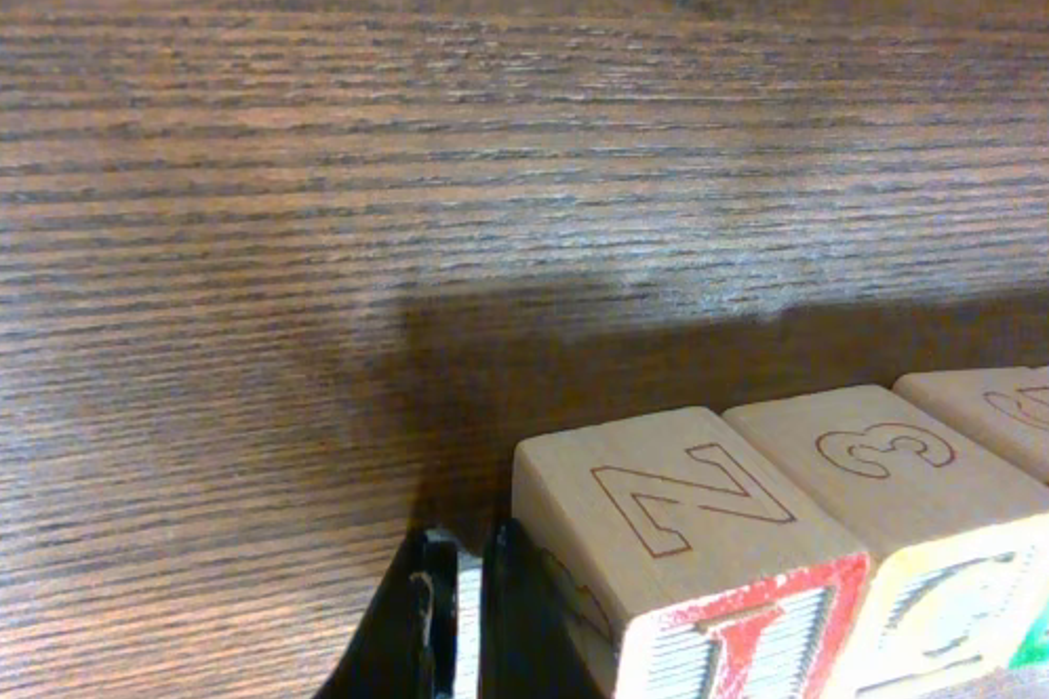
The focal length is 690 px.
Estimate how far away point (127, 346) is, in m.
0.073
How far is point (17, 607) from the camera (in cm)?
8.4
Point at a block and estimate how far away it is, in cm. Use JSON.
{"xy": [708, 567], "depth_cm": 7.2}
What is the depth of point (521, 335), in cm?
8.6
